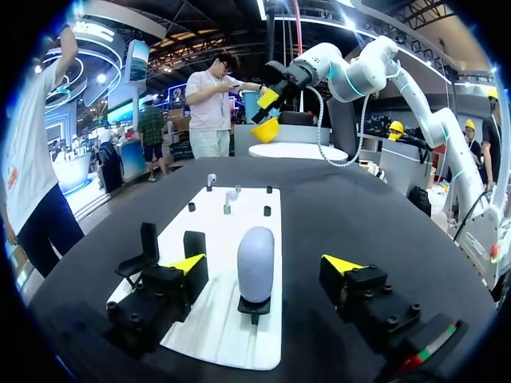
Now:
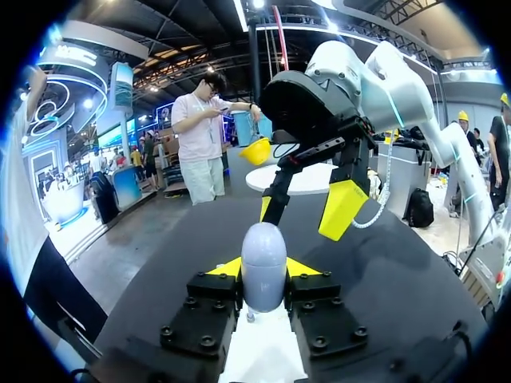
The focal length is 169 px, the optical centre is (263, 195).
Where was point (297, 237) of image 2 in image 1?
[285, 177]
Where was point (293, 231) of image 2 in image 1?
[283, 174]
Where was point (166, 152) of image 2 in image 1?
[175, 129]
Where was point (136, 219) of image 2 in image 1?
[140, 191]
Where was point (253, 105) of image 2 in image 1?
[263, 87]
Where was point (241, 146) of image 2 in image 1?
[249, 123]
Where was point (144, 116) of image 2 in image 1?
[156, 95]
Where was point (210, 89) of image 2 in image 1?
[224, 67]
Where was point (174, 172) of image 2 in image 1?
[181, 149]
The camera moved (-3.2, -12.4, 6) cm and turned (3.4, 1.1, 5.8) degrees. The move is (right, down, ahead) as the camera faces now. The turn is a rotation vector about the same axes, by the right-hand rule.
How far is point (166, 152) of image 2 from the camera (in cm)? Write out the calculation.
Same point in image 1: (175, 129)
Lens distortion: too large to triangulate
Estimated depth ≈ 313.6 cm
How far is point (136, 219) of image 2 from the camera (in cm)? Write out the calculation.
Same point in image 1: (140, 191)
Lens distortion: too large to triangulate
Estimated depth ≈ 208.2 cm
